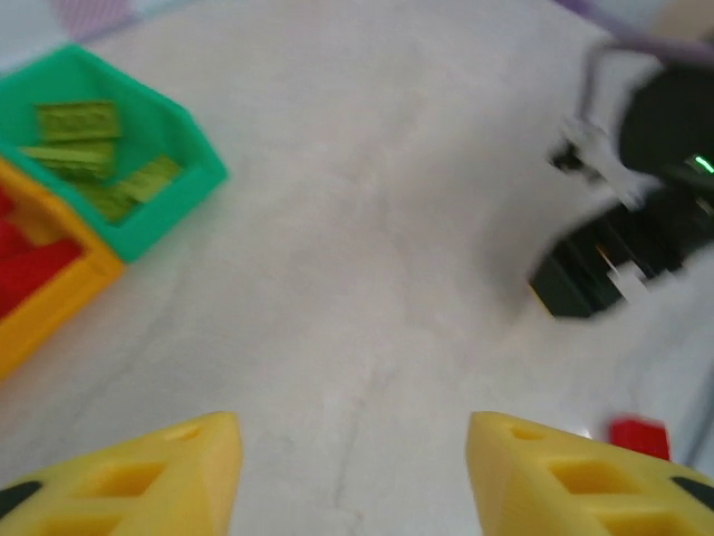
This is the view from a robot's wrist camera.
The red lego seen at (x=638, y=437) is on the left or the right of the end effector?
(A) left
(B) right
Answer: (B) right
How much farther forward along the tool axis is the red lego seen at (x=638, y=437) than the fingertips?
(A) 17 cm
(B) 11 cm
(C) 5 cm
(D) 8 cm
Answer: (A) 17 cm
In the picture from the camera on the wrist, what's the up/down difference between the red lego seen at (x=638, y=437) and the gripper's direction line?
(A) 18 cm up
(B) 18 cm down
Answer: (B) 18 cm down
